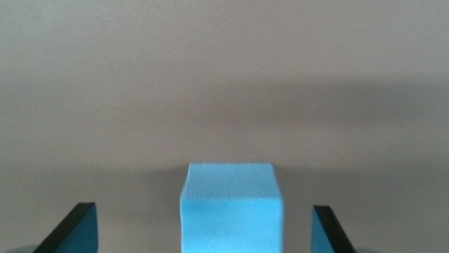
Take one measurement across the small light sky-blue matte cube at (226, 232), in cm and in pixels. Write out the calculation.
Actual size ≈ 5.9 cm
Edges: (181, 232), (283, 232)
Apparent size = 283 - 181 = 102 px
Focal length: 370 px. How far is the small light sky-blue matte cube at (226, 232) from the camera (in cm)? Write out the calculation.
Depth = focal length × actual size / apparent size = 370 × 5.9 / 102 = 21.4 cm
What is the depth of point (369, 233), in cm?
26.8
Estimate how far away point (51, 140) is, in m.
0.256
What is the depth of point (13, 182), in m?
0.259
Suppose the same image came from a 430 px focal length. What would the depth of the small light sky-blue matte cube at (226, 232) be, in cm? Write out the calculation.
Depth = focal length × actual size / apparent size = 430 × 5.9 / 102 = 24.9 cm
